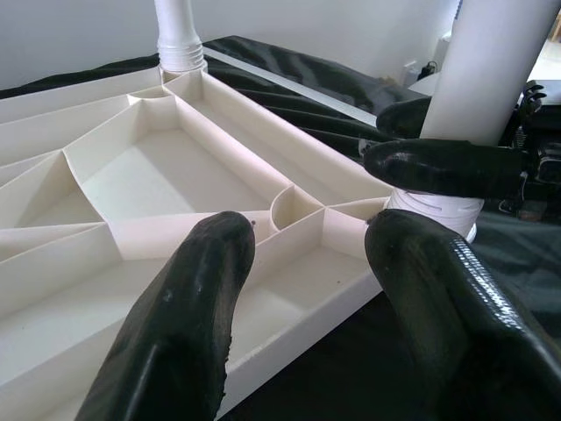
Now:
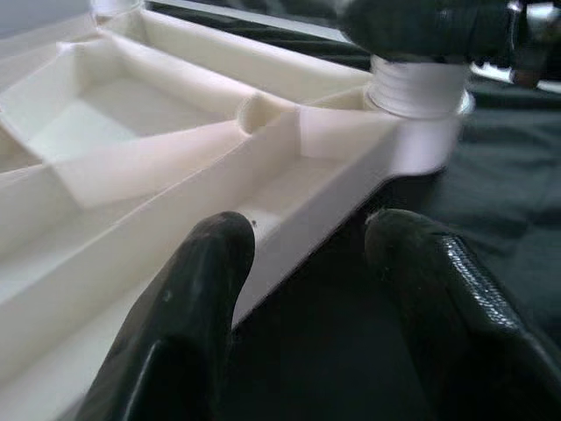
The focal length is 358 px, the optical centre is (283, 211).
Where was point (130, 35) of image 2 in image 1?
[189, 95]
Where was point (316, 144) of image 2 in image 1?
[334, 242]
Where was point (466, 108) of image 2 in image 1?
[471, 237]
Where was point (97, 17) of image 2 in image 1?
[164, 74]
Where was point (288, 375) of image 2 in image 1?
out of view
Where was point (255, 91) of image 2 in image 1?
[290, 184]
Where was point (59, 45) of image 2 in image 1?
[127, 99]
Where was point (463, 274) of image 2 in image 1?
on the gripper
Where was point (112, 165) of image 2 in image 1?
[158, 230]
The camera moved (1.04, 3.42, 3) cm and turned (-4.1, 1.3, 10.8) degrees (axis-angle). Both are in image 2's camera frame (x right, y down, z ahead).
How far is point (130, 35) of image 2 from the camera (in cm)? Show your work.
Match in image 1: (189, 95)
Lens distortion: small
Without the rotation = (189, 95) rotated by (4.1, -1.3, -10.8) degrees = (155, 87)
Shift in y = 87 - 35 = 52 px
Pixels from centre = 87 - 211 = -124 px
Depth = (focal length × move down - pixels from centre × move ahead) / shift = (358 × 3.42 - (-124) × 3) / 52 = (1224.36 - (-372)) / 52 = 1596.36 / 52 = 30.7 cm
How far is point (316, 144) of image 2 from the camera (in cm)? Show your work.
Match in image 1: (334, 242)
Lens distortion: small
Without the rotation = (334, 242) rotated by (4.1, -1.3, -10.8) degrees = (328, 207)
Shift in y = 207 - 144 = 63 px
Pixels from centre = 207 - 211 = -4 px
Depth = (focal length × move down - pixels from centre × move ahead) / shift = (358 × 3.42 - (-4) × 3) / 63 = (1224.36 - (-12)) / 63 = 1236.36 / 63 = 19.6 cm
